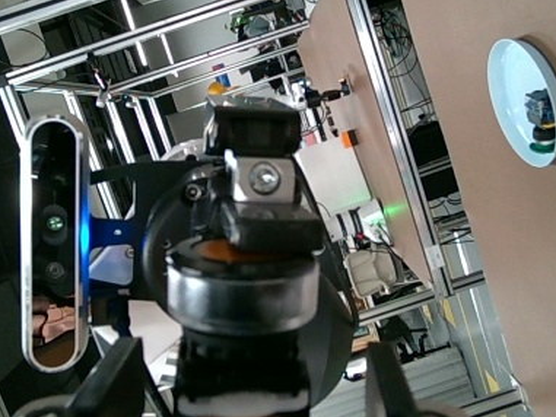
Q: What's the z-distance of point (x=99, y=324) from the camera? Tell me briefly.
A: I'd estimate 11.3 inches.
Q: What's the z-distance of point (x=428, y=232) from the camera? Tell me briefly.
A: I'd estimate 75.6 inches.
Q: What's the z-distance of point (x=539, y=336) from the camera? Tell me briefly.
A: I'd estimate 42.1 inches.
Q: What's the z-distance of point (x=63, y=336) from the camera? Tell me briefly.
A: I'd estimate 10.9 inches.
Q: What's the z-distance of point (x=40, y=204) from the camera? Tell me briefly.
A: I'd estimate 10.6 inches.
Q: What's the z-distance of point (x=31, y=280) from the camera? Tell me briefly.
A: I'd estimate 10.8 inches.
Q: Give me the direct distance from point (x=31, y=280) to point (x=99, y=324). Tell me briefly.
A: Just about 1.5 inches.
